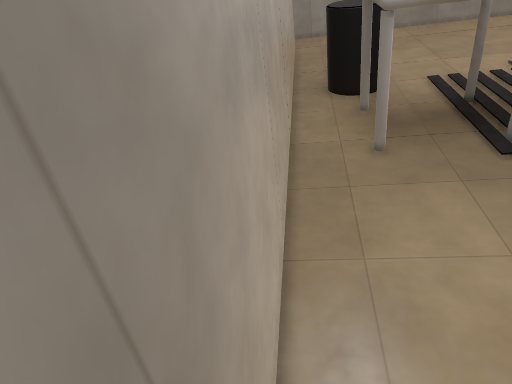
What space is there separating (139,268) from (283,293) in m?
0.638

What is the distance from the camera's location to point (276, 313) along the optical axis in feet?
2.183

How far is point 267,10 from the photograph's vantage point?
2.562ft

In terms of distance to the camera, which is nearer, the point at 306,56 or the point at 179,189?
the point at 179,189

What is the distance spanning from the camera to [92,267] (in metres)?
0.128

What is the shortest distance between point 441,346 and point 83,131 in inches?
26.90

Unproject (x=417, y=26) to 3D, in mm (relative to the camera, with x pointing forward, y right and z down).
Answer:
(2694, 1174, -1204)

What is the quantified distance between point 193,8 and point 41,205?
204mm

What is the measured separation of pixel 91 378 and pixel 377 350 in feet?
2.004

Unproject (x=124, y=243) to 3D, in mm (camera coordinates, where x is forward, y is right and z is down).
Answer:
(150, -53, 21)

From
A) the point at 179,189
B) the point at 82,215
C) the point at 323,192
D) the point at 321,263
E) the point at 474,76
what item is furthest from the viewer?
the point at 474,76

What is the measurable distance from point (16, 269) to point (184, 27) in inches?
7.52

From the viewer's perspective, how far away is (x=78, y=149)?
124 millimetres

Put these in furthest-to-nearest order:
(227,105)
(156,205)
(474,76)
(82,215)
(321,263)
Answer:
(474,76) → (321,263) → (227,105) → (156,205) → (82,215)

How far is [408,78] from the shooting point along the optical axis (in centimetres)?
177.6

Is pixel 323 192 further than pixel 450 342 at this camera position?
Yes

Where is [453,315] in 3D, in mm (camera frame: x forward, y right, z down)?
(672, 358, 224)

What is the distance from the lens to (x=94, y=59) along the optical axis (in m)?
0.136

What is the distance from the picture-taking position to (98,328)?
0.425 feet

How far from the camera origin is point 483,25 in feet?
4.277

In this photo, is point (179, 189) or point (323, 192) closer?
point (179, 189)

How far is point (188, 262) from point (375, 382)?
0.505 meters

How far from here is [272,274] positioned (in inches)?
25.03
